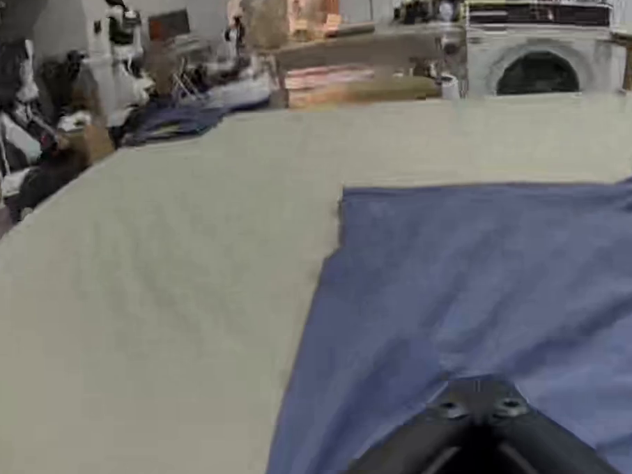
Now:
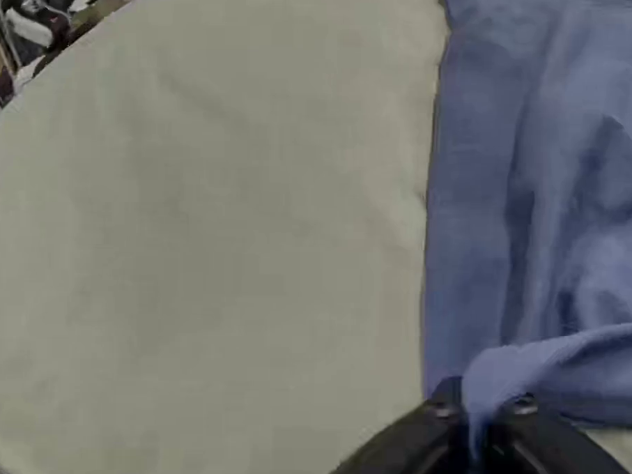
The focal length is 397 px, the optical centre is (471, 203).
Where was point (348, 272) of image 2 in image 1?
[235, 426]
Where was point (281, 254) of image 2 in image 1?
[201, 411]
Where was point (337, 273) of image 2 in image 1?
[230, 426]
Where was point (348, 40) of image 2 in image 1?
[265, 245]
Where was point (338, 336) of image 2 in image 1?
[226, 461]
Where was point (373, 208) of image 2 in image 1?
[255, 387]
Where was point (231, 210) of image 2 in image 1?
[174, 378]
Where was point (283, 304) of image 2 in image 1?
[199, 440]
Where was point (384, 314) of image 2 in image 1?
[252, 452]
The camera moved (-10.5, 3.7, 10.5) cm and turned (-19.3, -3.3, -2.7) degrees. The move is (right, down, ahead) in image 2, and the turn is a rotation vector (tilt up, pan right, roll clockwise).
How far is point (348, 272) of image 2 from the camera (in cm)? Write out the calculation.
Same point in image 1: (235, 426)
Lens distortion: too large to triangulate
Depth: about 16.5 cm
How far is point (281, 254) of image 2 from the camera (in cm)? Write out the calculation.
Same point in image 1: (201, 411)
Lens distortion: too large to triangulate
Depth: about 17.0 cm
